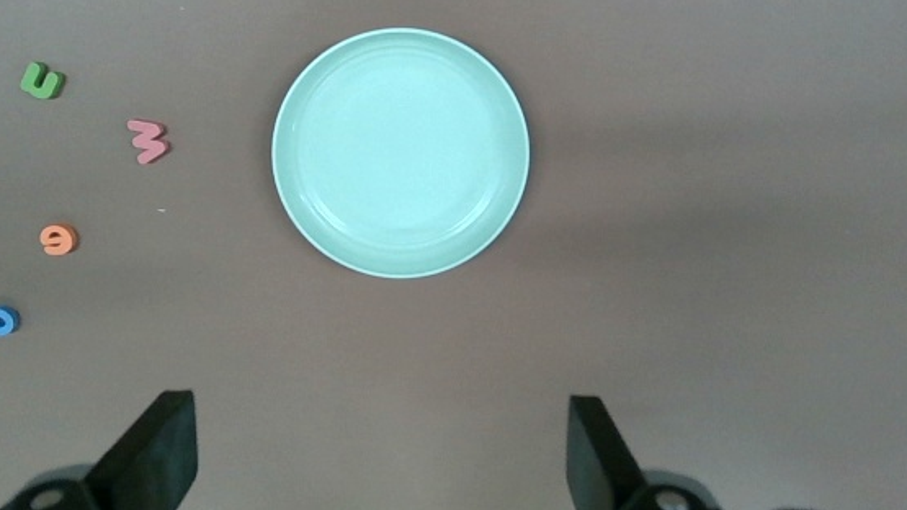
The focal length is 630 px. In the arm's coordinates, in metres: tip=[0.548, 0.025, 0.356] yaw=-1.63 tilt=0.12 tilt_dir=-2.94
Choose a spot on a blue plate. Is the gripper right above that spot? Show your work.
Blue plate: pixel (401, 144)
Going straight down, the gripper lands at: (396, 150)
Gap right in the image ≈ 0.004 m
Gap up in the image ≈ 0.004 m
Image right, in the arm's axes = (cos(yaw), sin(yaw)) = (cos(-1.63), sin(-1.63)) = (-0.059, -0.998)
Image up, in the arm's axes = (-sin(yaw), cos(yaw)) = (0.998, -0.059)
Move = gap right × image right + gap up × image up = 0.004 × (-0.059, -0.998) + 0.004 × (0.998, -0.059) = (0.004, -0.004) m
New position = tip + move = (0.548, 0.025) + (0.004, -0.004) = (0.552, 0.021) m
Length of the move = √(0.004² + (-0.004)²) = 0.006 m
Lined up (within 0.02 m)? 0.006 < 0.02, so yes
